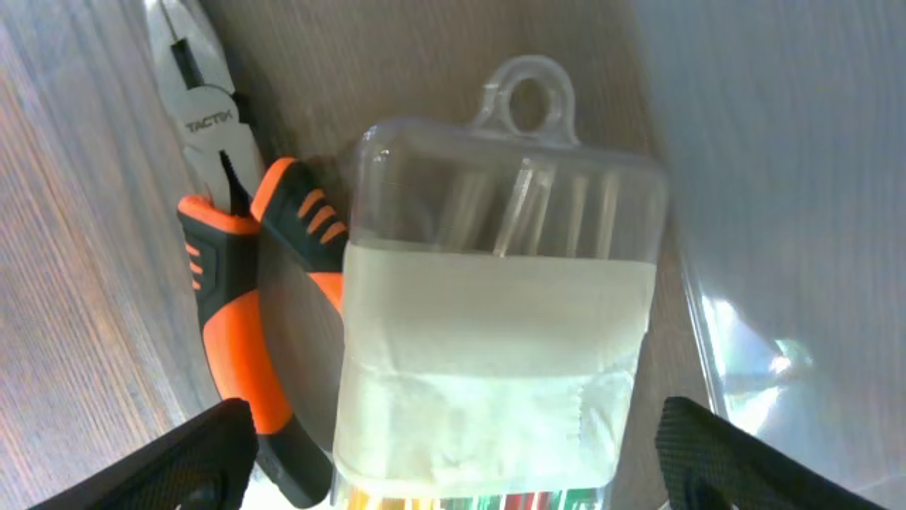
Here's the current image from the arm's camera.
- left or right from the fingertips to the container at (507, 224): right
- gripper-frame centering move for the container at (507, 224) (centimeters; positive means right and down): (1.2, -3.8)
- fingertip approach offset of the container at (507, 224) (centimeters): 1.5
